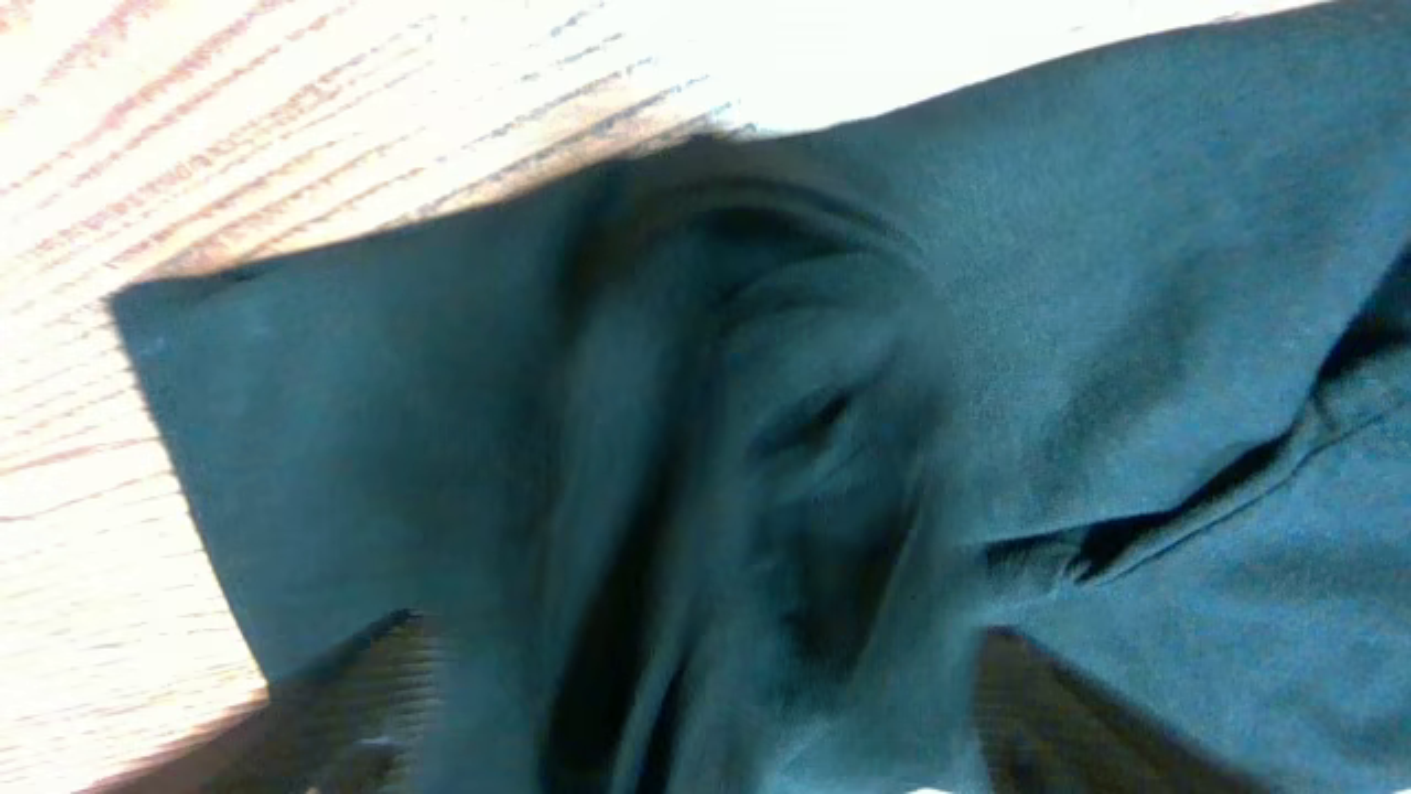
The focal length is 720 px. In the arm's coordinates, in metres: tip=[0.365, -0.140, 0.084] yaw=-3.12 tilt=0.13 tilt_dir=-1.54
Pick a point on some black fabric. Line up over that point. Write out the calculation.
Black fabric: at (766, 409)
Going straight down, the gripper lands at: (704, 432)
Offset right in the picture ≈ 0.015 m
Offset up in the picture ≈ 0.006 m
Picture right, in the arm's axes = (cos(yaw), sin(yaw)) = (cos(-3.12), sin(-3.12)) = (-1.000, -0.022)
Picture up, in the arm's axes = (-sin(yaw), cos(yaw)) = (0.022, -1.000)
Move = offset right × picture right + offset up × picture up = 0.015 × (-1.000, -0.022) + 0.006 × (0.022, -1.000) = (-0.015, -0.006) m
Target = tip + move = (0.365, -0.140) + (-0.015, -0.006) = (0.350, -0.146) m
Length of the move = √((-0.015)² + (-0.006)²) = 0.016 m
Lined up to begin with (within 0.02 m)? 0.016 < 0.02, so yes
